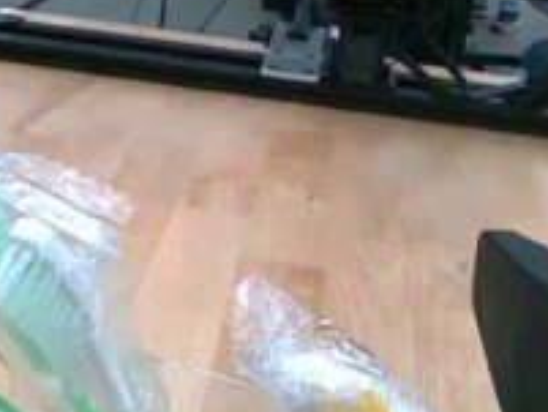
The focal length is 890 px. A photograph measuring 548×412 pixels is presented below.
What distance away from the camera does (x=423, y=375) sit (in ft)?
1.41

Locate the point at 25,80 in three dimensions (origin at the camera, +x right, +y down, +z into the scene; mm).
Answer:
(-214, -108, 741)

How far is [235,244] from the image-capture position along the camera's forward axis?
1.709 feet

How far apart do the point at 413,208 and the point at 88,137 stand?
0.24m

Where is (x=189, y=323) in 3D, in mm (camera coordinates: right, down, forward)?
(-42, 57, 442)

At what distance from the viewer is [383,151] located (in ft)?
2.27

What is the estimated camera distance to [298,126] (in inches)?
28.09

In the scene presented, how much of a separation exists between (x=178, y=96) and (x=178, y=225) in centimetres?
24.2

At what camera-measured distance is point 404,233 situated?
1.851 ft

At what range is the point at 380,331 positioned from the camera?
46.0cm

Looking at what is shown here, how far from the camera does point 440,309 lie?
1.598ft

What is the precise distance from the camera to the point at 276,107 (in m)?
0.75

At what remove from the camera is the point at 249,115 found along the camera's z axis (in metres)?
0.73

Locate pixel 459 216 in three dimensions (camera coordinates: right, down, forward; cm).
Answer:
(12.1, 0.6, 59.6)
